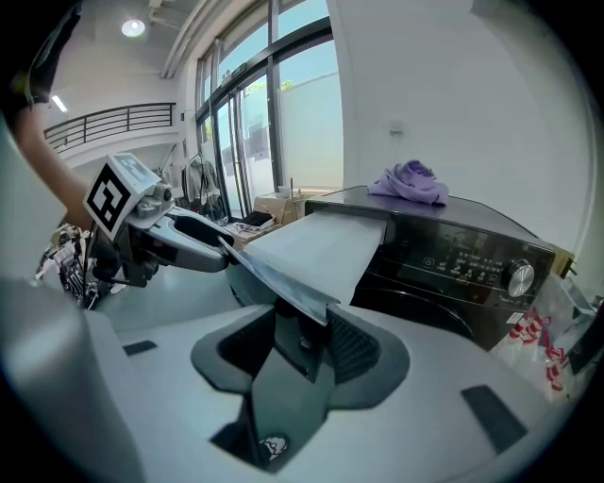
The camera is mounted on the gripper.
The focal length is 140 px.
Depth of the point at <302, 243> from the viewer?
Options: 43 mm | 179 mm | 88 mm
-> 179 mm
Depth of the point at <232, 321> from the viewer?
Options: 64 mm | 138 mm | 30 mm
-> 64 mm
Depth of the point at <324, 204> from the viewer?
Options: 2531 mm | 327 mm | 647 mm | 1280 mm
-> 327 mm
Depth of the point at <223, 155> from the viewer?
Options: 576 mm | 907 mm | 2252 mm | 1429 mm
-> 2252 mm
Depth of the point at <384, 207> from the viewer?
Options: 251 mm | 164 mm
-> 251 mm
